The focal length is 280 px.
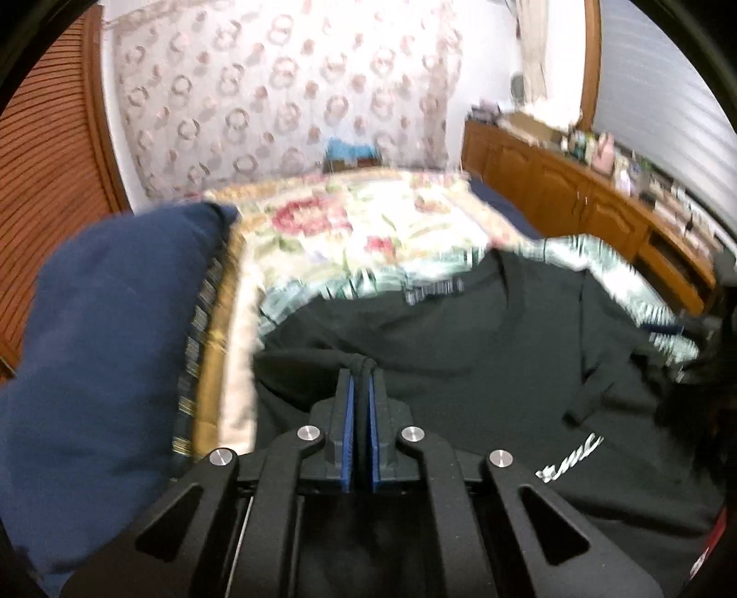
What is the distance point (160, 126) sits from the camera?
115.1cm

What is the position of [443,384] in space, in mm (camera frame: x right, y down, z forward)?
(53, 48, 175)

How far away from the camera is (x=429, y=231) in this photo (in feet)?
2.782

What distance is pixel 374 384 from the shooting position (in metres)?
0.100

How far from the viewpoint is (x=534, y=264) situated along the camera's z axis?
261 millimetres

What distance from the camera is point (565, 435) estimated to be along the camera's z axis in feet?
0.478

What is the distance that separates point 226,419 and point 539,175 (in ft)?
5.672

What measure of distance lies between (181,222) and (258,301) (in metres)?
0.089

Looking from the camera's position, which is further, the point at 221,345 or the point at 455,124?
the point at 455,124

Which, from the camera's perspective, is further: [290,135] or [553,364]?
[290,135]

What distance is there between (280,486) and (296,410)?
0.090 meters

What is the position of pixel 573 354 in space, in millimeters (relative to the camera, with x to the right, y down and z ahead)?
(178, 38, 190)

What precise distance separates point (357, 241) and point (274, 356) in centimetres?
68.6

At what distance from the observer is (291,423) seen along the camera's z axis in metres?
0.131

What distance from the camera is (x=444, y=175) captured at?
1.262 m

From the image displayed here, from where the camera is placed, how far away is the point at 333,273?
0.690 metres

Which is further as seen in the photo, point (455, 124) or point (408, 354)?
point (455, 124)
